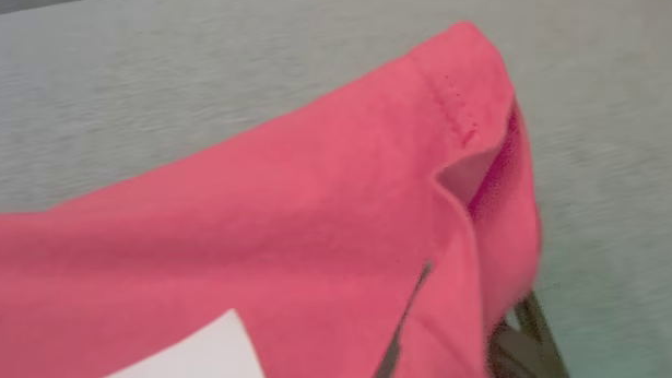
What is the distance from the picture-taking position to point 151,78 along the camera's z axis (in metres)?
0.235

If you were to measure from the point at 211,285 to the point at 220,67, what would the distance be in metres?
0.113

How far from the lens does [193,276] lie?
6.22 inches

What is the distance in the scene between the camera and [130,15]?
278mm

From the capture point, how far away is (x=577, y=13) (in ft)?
0.875

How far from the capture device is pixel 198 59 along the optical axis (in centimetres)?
24.4

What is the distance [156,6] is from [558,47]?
191 mm

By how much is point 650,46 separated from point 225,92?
0.649 ft

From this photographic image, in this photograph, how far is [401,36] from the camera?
0.255 meters

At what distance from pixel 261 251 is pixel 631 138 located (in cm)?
14.2

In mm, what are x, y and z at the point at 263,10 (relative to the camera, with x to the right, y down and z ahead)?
(-32, -85, 276)

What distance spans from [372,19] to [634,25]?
0.443ft

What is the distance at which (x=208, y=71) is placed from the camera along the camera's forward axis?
0.237 metres

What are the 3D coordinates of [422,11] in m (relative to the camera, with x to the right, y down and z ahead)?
(0.043, -0.089, 0.272)

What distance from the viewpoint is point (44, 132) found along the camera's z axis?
0.701ft

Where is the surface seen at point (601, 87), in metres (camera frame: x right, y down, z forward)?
(0.114, -0.045, 0.218)

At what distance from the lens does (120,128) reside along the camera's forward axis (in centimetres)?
21.2
